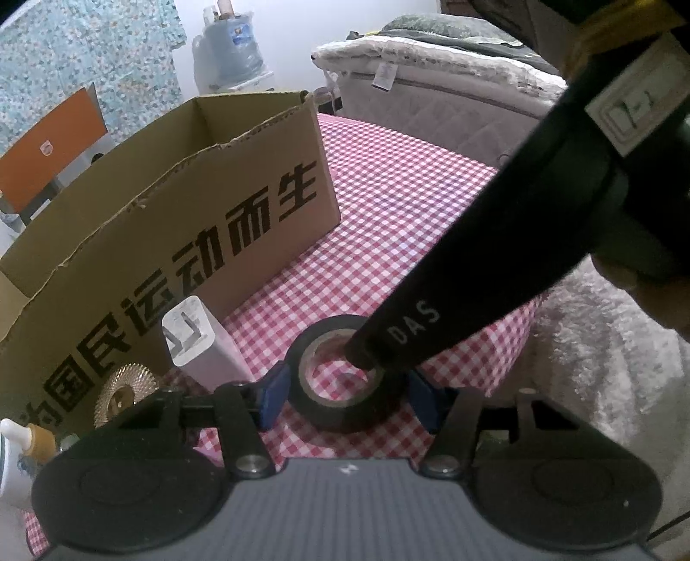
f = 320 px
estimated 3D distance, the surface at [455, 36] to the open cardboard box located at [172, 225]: 80.4 cm
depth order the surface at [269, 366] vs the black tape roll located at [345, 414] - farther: the surface at [269, 366]
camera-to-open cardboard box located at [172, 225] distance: 15.6 cm
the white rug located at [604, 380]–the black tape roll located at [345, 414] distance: 18.6 cm
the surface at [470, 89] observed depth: 46.6 cm
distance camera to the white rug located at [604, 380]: 17.1 cm
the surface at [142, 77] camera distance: 117.5 cm
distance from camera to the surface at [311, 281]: 22.8 cm
